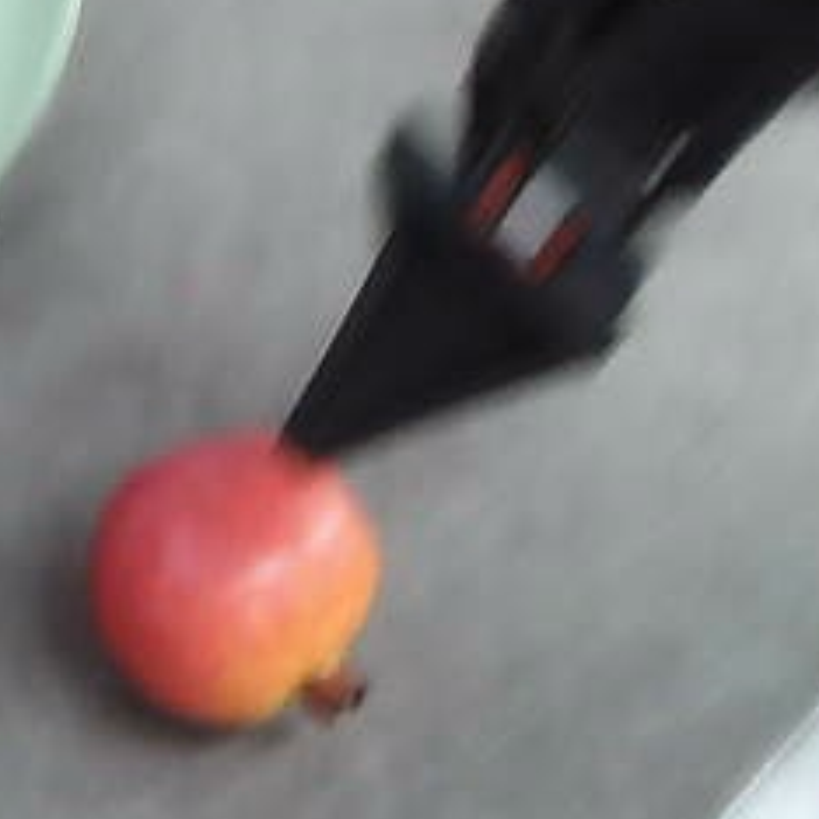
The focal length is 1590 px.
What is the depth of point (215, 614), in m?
0.417
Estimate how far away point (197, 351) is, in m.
0.561
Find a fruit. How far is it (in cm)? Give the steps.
Pixel: (232, 561)
Endpoints: (234, 435), (234, 726)
Apparent size = 726 − 435 = 291 px
Actual size ≈ 8.0 cm
Distance from the camera = focal length × actual size / apparent size = 1590 × 8.0 / 291 = 43.7 cm
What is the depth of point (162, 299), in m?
0.574
